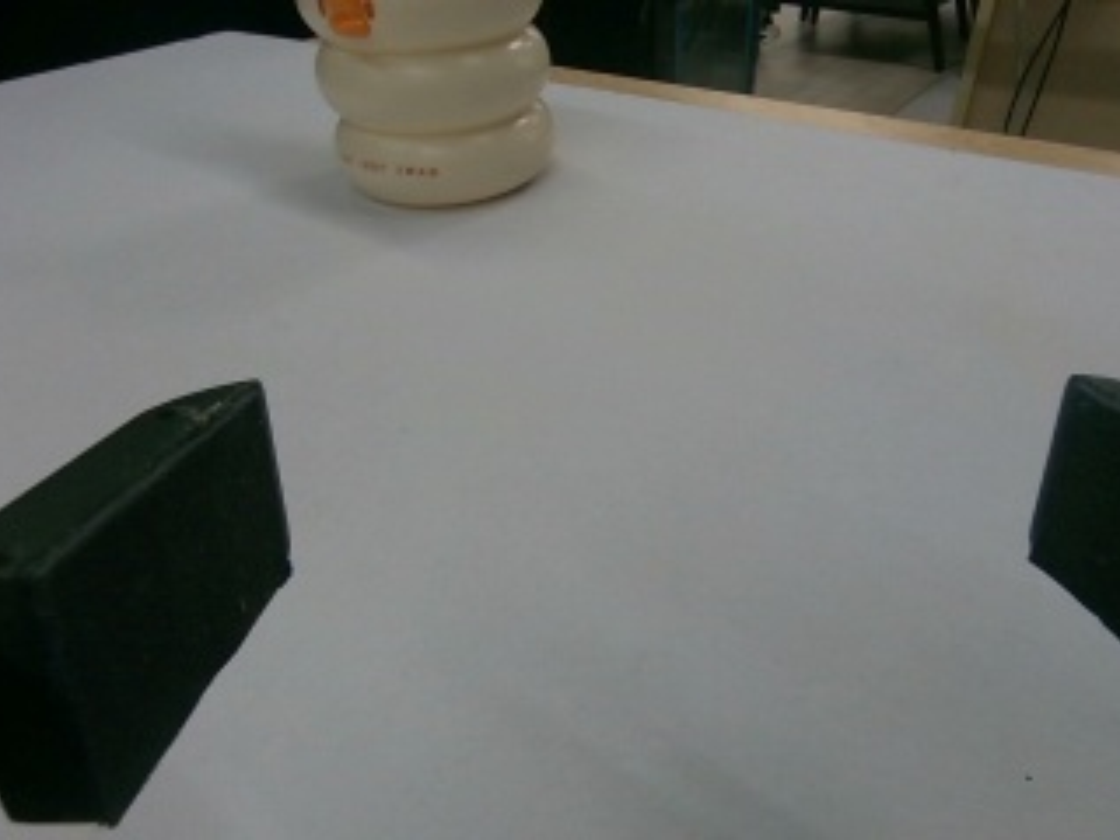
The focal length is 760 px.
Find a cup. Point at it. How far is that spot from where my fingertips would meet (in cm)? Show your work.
Where the fingertips would meet: at (664, 463), depth ≈ 11.2 cm
Cup: at (435, 103), depth ≈ 30.9 cm
Ahead = object depth − fingertip depth = 30.9 − 11.2 = 19.7 cm
Right of the fingertips ≈ -7.7 cm
Down from the fingertips ≈ -13.5 cm
Straight-line distance = √(ahead² + right² + down²) = √(19.7² + (-7.7)² + (-13.5)²) = 25.1 cm
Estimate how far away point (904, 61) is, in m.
3.11
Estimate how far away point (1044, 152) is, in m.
0.42
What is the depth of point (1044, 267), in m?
0.28
